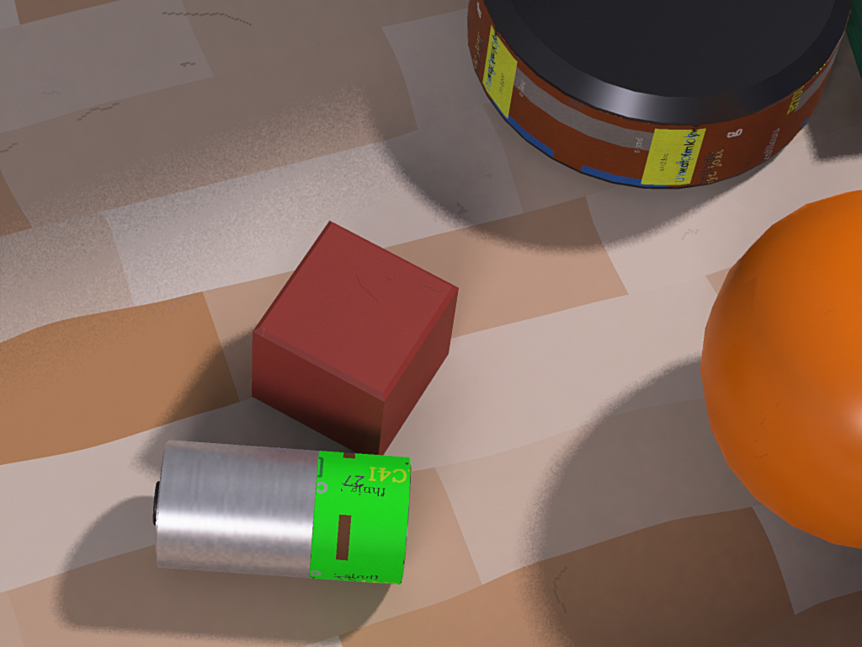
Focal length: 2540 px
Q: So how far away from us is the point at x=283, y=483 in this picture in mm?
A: 506 millimeters
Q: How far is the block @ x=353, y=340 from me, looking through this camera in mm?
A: 517 millimeters
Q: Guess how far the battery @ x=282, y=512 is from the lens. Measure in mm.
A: 504 millimeters
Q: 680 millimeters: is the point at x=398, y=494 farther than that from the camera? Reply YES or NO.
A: NO
